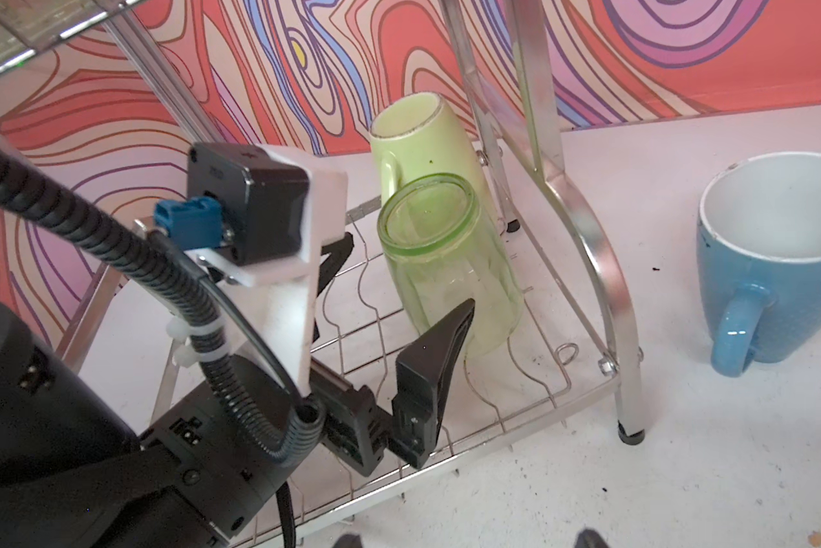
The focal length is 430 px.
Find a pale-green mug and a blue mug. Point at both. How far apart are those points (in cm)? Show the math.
Pale-green mug: pixel (417, 137), depth ≈ 29.6 cm
Blue mug: pixel (797, 213), depth ≈ 26.2 cm
Offset in the image plane ≈ 24.0 cm
Depth offset = 29.6 − 26.2 = 3.4 cm
Straight-line distance = √(offset in the image plane² + depth offset²) = √(24.0² + 3.4²) = 24.2 cm
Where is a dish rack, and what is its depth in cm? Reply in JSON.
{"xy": [530, 366], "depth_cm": 33.7}
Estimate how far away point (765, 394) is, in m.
0.272
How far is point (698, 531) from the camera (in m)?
0.239
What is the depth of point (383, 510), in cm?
30.5
